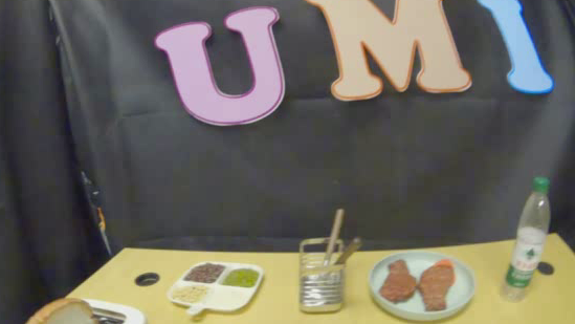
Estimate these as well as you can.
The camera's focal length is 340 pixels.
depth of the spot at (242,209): 35.2 inches
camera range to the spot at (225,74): 33.1 inches
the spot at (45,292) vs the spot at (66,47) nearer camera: the spot at (45,292)
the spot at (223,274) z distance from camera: 25.3 inches
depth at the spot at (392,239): 34.0 inches
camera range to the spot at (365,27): 30.4 inches
